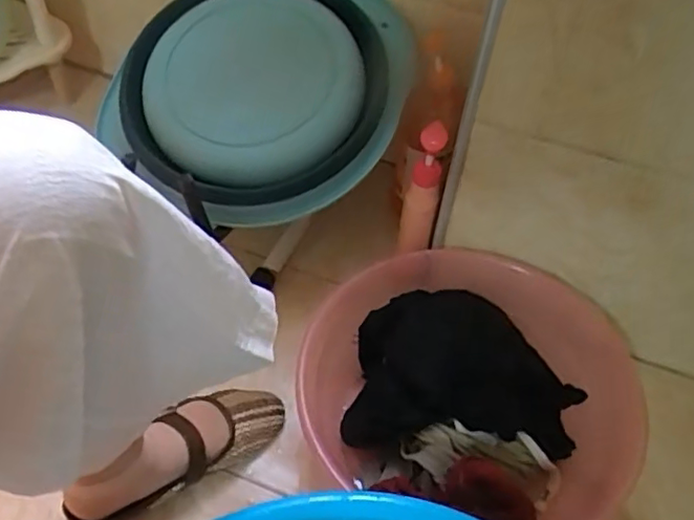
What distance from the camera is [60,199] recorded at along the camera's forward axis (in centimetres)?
30.2

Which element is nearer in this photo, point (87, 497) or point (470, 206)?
point (87, 497)

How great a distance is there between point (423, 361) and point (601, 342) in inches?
8.14

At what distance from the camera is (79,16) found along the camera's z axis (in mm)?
1057

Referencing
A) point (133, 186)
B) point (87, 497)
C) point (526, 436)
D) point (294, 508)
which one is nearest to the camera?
point (133, 186)

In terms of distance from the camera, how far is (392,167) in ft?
3.256

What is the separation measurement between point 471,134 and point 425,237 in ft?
0.565

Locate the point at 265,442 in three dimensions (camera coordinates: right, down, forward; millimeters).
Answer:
(-91, 204, 704)

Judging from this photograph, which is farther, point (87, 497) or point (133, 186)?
point (87, 497)

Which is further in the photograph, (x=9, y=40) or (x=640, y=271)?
(x=9, y=40)

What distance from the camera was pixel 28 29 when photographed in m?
1.034

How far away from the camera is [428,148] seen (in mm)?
761

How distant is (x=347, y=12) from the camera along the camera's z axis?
0.808 m

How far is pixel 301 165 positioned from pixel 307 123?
5.3cm

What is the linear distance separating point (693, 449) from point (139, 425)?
637 millimetres

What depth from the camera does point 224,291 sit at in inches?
17.02

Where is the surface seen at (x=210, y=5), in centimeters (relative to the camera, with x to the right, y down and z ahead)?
(-17.5, -32.5, 80.7)

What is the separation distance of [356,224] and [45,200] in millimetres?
718

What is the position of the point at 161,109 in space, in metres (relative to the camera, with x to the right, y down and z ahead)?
(-0.220, -0.179, 0.750)

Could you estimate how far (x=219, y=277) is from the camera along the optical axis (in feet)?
1.392

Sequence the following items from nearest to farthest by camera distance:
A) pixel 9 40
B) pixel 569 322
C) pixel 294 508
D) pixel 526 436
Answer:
pixel 294 508 → pixel 526 436 → pixel 569 322 → pixel 9 40

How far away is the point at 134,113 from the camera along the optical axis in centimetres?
76.8

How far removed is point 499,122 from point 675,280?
284mm
